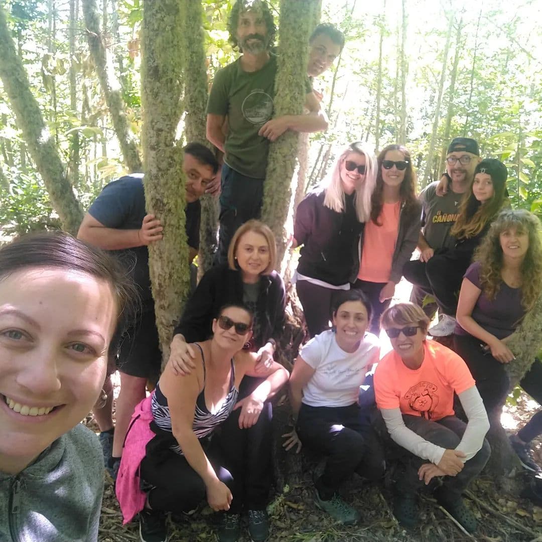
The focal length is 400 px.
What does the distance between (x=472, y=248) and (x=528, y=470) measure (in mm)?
1876

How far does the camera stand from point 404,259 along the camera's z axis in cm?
365

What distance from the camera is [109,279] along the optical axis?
113 cm

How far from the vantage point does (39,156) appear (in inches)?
136

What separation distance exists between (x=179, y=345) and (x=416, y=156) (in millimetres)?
17712

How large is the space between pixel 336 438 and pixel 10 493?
215 cm

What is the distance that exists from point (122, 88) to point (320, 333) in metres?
5.50

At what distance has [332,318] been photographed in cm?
316

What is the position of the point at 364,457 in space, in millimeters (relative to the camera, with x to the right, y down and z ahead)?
(655, 1311, 2820)

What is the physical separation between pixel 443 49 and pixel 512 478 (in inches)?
586

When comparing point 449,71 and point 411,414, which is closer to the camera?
point 411,414

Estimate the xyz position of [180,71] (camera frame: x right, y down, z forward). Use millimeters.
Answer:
(-604, -1333, 2674)

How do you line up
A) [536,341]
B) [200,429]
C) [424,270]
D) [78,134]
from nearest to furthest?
[200,429] → [536,341] → [424,270] → [78,134]

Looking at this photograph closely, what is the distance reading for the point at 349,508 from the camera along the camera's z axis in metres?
2.80

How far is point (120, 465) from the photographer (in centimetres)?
260

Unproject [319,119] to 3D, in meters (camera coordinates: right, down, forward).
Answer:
(0.39, -1.22, 3.24)

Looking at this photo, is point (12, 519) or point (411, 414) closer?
point (12, 519)

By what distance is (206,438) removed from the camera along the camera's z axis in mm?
2768

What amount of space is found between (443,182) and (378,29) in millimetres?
11116

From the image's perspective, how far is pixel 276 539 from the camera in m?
2.65

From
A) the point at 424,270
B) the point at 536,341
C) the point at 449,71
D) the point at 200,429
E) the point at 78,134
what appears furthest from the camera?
the point at 449,71

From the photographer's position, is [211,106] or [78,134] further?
[78,134]

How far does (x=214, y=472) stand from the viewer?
2.52m
